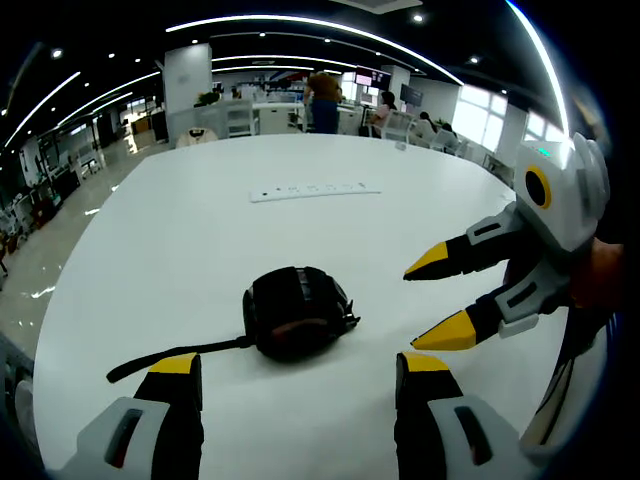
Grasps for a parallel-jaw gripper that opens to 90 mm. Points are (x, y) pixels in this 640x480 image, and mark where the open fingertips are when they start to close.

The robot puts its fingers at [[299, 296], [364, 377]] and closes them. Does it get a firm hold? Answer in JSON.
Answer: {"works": false, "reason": "finger_hits_object"}

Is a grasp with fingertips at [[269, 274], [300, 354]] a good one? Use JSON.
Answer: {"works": true}

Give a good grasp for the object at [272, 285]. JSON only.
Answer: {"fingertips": [[255, 273], [292, 359]]}

